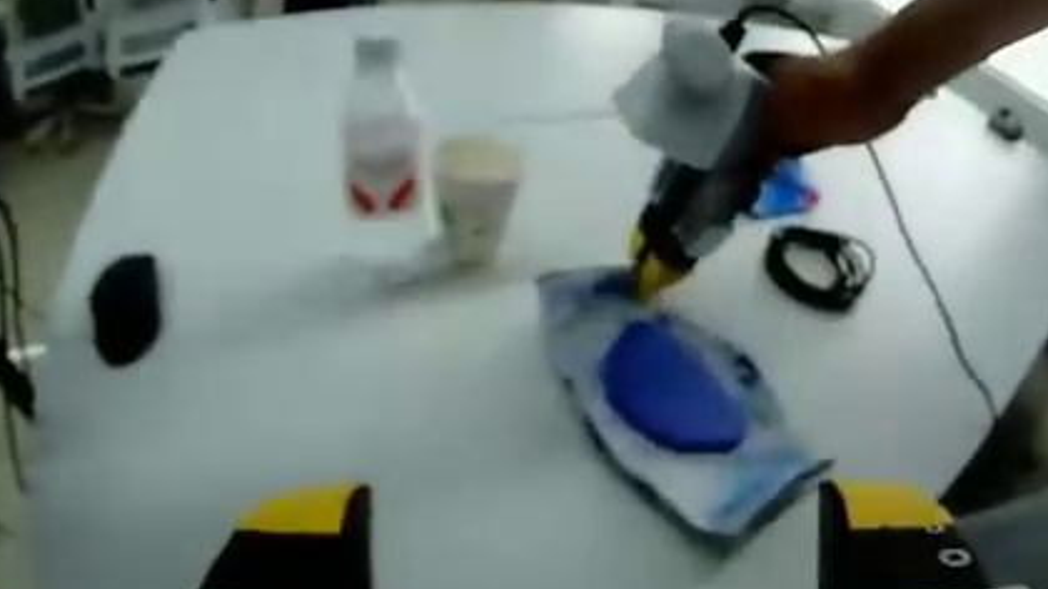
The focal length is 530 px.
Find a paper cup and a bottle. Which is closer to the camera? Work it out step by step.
Paper cup: pixel (475, 173), depth: about 34.8 cm
Bottle: pixel (383, 128), depth: about 29.1 cm
Comparison: 29.1 < 34.8
Answer: bottle
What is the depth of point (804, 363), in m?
0.380
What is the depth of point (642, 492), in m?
0.276
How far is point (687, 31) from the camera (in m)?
0.257
